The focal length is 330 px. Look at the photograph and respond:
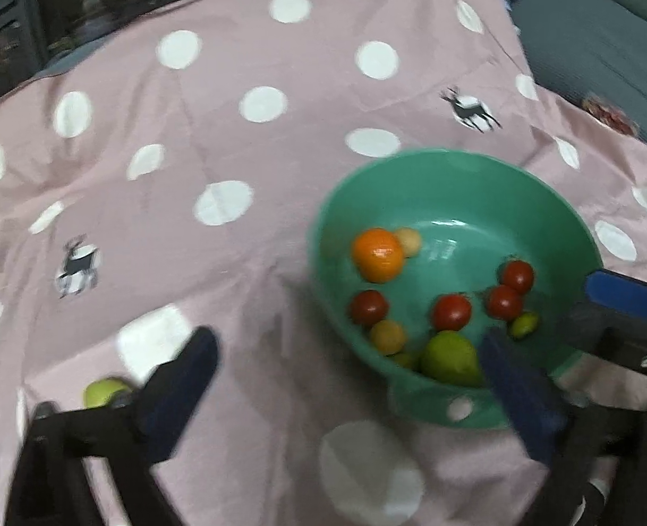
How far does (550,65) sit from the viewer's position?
1.428 ft

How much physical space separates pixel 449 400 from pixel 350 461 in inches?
2.94

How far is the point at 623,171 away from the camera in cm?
37.1

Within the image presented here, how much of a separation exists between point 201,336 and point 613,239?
0.44 meters

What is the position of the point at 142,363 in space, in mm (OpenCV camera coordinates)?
(-147, 83, 225)

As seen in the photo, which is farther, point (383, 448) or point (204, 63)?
point (204, 63)

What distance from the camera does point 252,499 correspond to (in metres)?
0.17

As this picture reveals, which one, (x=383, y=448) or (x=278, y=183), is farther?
(x=278, y=183)

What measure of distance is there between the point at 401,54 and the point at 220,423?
55.4cm

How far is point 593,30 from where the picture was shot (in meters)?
0.37

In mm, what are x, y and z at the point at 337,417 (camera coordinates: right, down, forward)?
(7, 94, 182)

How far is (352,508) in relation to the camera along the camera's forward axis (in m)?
0.16

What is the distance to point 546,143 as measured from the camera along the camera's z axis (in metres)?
0.39

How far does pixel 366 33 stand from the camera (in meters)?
0.44

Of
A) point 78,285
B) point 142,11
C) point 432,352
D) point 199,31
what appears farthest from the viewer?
point 142,11

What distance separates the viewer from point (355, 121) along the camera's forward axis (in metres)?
0.43

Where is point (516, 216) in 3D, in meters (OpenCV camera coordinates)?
(0.171, -0.040, 0.253)

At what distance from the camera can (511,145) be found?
16.18 inches

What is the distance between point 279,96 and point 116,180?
0.28 m

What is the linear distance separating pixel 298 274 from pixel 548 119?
1.811ft

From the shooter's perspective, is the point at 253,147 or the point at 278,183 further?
the point at 253,147

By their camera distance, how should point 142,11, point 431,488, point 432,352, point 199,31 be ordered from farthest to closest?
point 142,11, point 199,31, point 432,352, point 431,488

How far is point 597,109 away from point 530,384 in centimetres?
60.6
